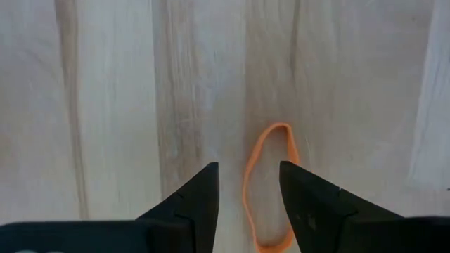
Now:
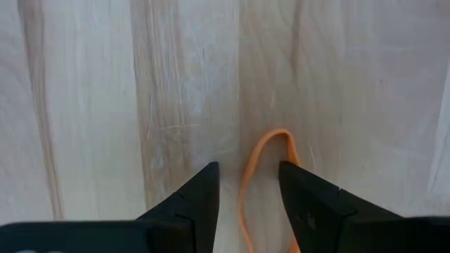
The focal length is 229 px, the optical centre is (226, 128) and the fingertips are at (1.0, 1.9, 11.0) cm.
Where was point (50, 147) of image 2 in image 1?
[79, 140]
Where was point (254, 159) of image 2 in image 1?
[257, 151]
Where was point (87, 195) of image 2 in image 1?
[110, 184]
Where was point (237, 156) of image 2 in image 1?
[242, 147]
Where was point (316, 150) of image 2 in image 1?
[310, 142]
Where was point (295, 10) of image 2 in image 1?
[294, 21]
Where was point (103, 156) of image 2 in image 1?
[125, 147]
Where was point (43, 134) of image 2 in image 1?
[73, 128]
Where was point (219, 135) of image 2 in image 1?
[226, 128]
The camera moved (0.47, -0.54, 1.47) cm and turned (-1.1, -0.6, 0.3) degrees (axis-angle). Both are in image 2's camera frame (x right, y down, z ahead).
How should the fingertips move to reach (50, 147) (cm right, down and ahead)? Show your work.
In image 1: (79, 140)
Lens distortion: small
Corrected for the turn = (79, 140) rotated by (1.1, 0.6, -0.3) degrees = (83, 136)
Shift in x = 83 - 50 = 33 px
Pixels from centre = 83 - 226 = -143 px
Depth = (focal length × move right - pixels from centre × move ahead) / shift = (229 × 0.47 - (-143) × 1.47) / 33 = (107.63 - (-210.21)) / 33 = 317.84 / 33 = 9.6 cm
Right of the camera ≈ -7.6 cm
Down from the camera ≈ 0.8 cm
Offset = (right, down, depth) - fingertips = (-7.6, 0.8, 9.6) - (1.0, 1.9, 11.0) = (-8.6, -1.1, -1.4) cm
Between the fingers? no
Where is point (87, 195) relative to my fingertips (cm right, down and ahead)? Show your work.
In image 1: (110, 184)
Lens distortion: small
Corrected for the turn = (110, 184) rotated by (1.1, 0.6, -0.3) degrees = (114, 180)
Shift in x = 114 - 87 = 27 px
Pixels from centre = 114 - 226 = -112 px
Depth = (focal length × move right - pixels from centre × move ahead) / shift = (229 × 0.47 - (-112) × 1.47) / 27 = (107.63 - (-164.64)) / 27 = 272.27 / 27 = 10.1 cm
Right of the camera = (x - centre x) × depth / focal length = (87 - 226) × 10.1 / 229 = -6.1 cm
Down from the camera = (y - centre y) × depth / focal length = (195 - 128) × 10.1 / 229 = 3.0 cm
Offset = (right, down, depth) - fingertips = (-6.1, 3.0, 10.1) - (1.0, 1.9, 11.0) = (-7.1, 1.1, -0.9) cm
Between the fingers? no
